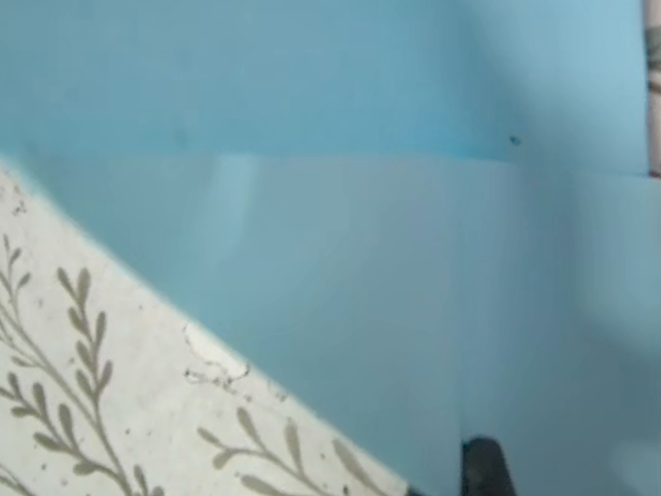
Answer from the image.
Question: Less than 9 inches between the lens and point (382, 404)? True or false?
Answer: true

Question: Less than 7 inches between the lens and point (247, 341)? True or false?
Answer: true

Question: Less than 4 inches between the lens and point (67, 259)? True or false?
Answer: false

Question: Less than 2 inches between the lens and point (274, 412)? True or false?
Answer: false

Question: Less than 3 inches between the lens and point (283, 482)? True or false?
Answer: false

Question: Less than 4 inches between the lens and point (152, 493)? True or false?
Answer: false

